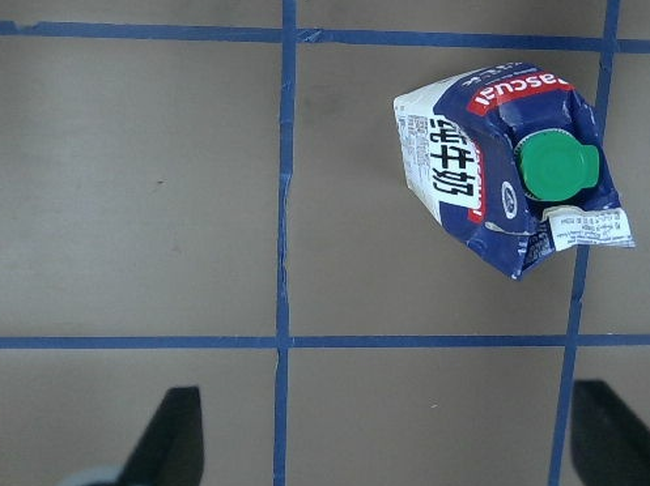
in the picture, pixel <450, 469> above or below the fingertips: below
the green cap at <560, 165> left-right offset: right 8 centimeters
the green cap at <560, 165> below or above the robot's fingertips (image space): above
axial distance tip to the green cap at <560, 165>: 11 centimeters
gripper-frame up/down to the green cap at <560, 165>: up 5 centimeters
